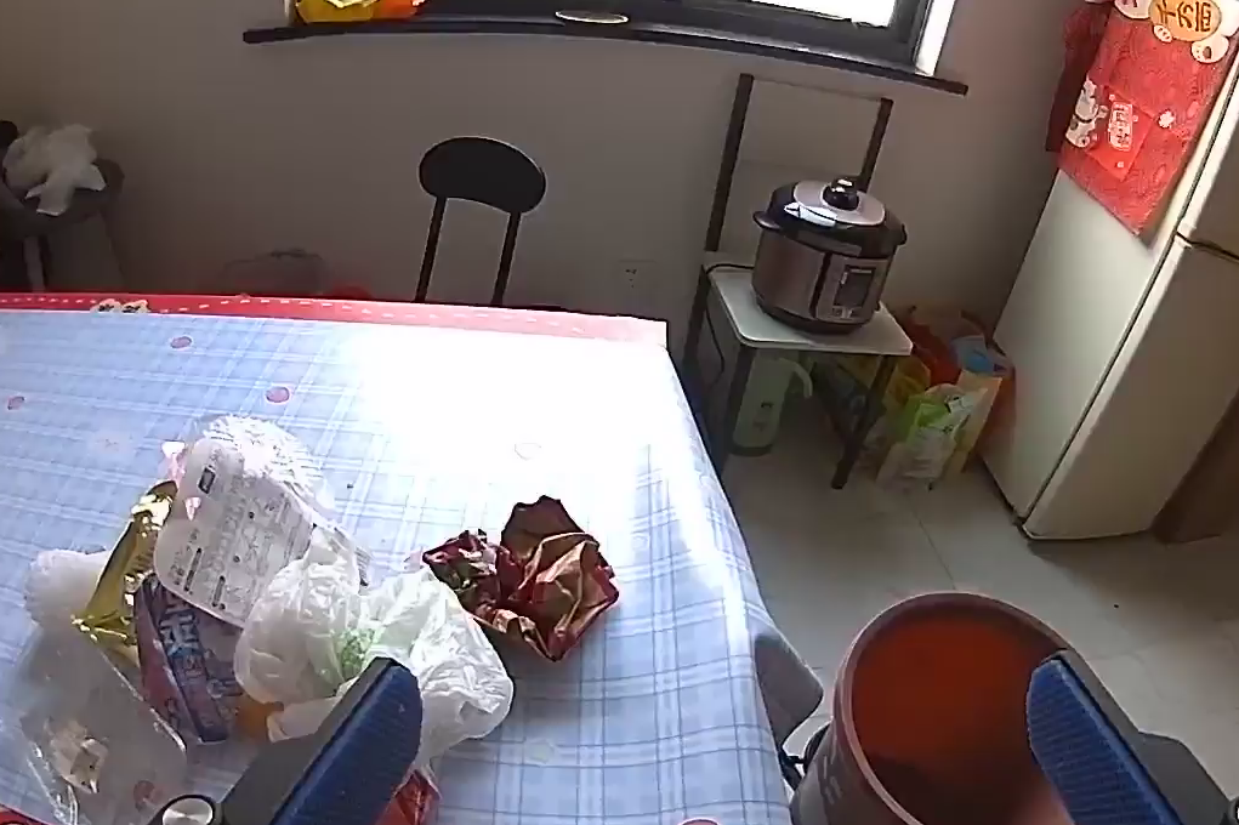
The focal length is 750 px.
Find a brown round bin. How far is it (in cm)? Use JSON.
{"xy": [926, 796], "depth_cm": 71.9}
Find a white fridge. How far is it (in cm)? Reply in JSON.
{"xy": [1129, 336], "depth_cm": 143.0}
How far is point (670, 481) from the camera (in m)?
0.637
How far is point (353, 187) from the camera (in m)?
1.415
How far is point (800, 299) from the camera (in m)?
1.459
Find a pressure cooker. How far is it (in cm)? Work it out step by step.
Location: (825, 254)
Opposite edges: (757, 226), (885, 277)
Size in pixels = sqrt((885 - 757)^2 + (277 - 226)^2) = 138 px
True size ≈ 27.1 cm
Depth = focal length * true size / size in pixels = 750 * 27.1 / 138 = 147.3 cm
